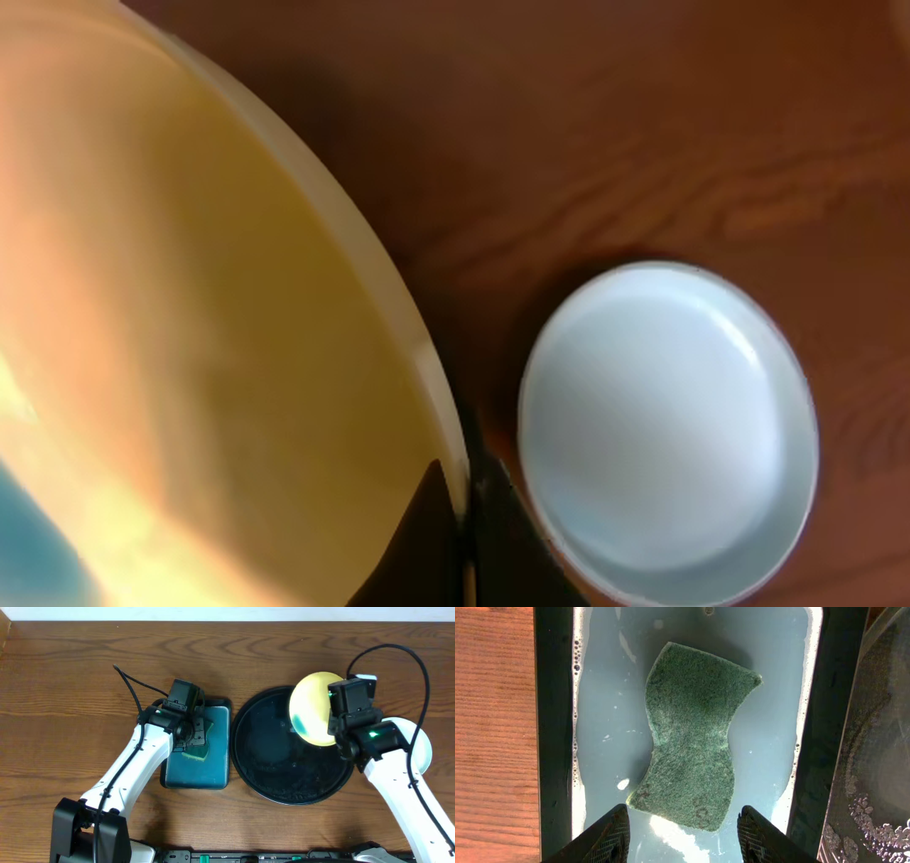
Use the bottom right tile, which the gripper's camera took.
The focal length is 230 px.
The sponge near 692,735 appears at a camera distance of 15 cm.
